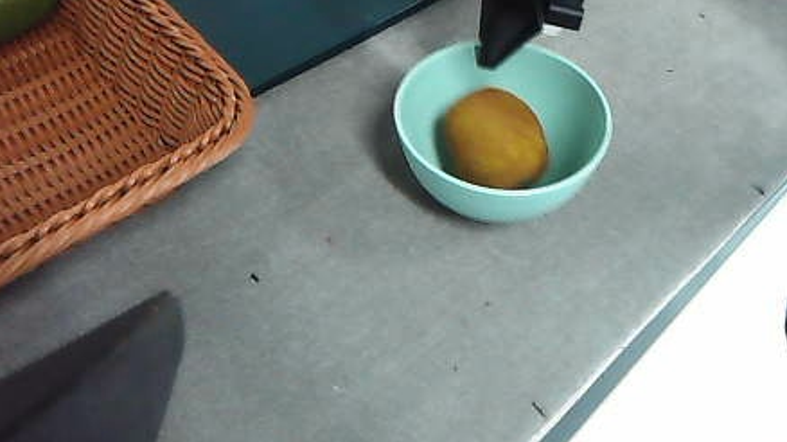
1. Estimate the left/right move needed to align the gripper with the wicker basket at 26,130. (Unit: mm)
Left by 243 mm.
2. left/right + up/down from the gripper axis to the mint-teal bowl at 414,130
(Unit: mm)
Left by 43 mm, down by 99 mm.
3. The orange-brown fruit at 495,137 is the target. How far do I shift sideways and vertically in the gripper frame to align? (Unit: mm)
Right by 2 mm, down by 101 mm.
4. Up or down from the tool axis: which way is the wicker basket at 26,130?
Down.
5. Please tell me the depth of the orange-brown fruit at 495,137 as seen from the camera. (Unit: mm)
Roughly 456 mm.
